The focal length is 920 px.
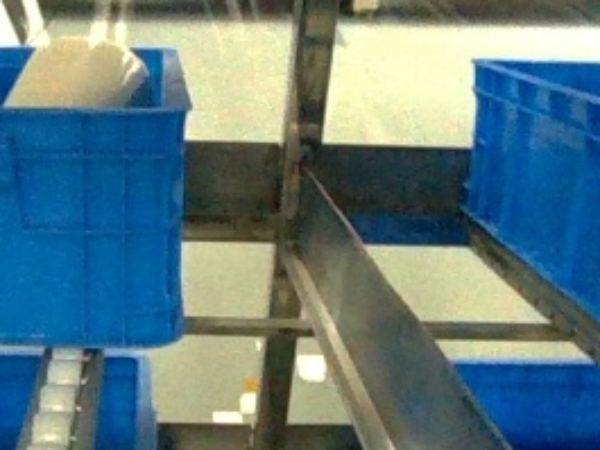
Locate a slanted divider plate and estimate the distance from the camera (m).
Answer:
(408, 435), 0.556 m

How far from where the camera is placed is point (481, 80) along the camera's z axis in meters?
0.98

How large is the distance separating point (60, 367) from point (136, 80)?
1.027 feet

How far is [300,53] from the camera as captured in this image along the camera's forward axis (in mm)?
934

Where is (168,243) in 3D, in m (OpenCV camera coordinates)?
(-0.086, 0.012, 0.589)

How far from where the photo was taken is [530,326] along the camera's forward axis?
893 millimetres

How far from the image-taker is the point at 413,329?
57.7 centimetres

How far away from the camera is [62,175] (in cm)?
55.3

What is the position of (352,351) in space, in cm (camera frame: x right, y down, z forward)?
(3.7, 9.6, 69.2)

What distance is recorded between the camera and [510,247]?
35.08 inches

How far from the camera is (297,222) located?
37.83 inches

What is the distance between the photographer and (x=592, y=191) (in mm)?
729
